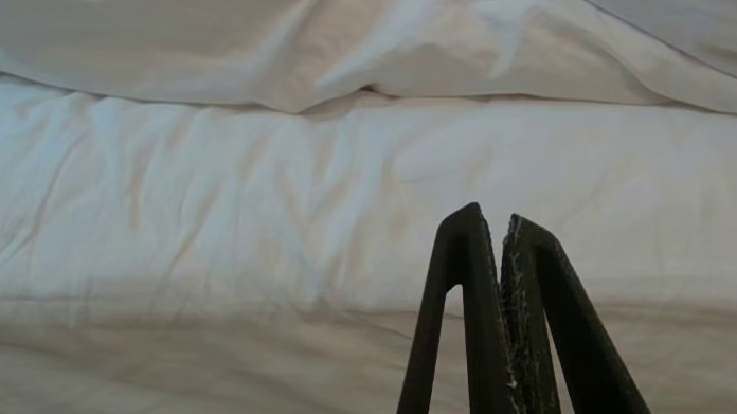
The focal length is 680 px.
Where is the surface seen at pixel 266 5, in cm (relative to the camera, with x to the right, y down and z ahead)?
(-5.5, -10.9, 39.6)

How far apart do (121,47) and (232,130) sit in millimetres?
76

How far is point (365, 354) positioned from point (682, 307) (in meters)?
0.167

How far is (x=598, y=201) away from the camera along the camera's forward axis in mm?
351

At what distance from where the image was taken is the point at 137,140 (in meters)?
0.410

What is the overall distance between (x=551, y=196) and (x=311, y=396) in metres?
0.170

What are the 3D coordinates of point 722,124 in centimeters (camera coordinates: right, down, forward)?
(20.3, -4.8, 37.7)

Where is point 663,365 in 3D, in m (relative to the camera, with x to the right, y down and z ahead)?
(0.159, 0.085, 0.347)

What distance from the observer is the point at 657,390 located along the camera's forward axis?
0.354 metres

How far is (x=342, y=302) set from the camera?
13.80 inches

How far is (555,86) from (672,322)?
0.148 m

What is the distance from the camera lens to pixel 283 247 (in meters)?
0.360

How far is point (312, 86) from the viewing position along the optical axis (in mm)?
410

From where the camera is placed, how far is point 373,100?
0.414 m

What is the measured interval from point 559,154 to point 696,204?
0.255 feet

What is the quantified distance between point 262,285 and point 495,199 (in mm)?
128

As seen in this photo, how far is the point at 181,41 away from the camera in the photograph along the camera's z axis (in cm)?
40.7

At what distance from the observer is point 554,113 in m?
0.390
